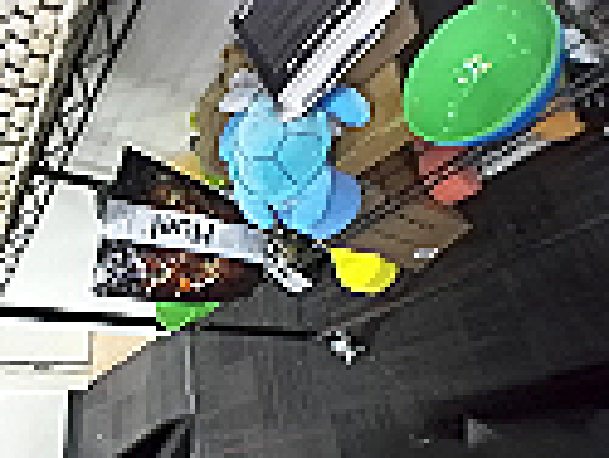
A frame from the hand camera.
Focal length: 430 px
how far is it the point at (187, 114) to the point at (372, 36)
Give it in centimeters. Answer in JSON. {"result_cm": 52.5}
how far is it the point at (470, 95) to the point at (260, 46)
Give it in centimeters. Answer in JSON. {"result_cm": 26.4}
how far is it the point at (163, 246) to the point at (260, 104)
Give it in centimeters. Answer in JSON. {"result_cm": 29.6}
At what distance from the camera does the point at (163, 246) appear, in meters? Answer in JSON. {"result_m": 0.695}
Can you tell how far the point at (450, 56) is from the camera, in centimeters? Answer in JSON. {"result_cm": 51.3}
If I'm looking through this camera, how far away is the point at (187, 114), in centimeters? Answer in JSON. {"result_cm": 88.5}
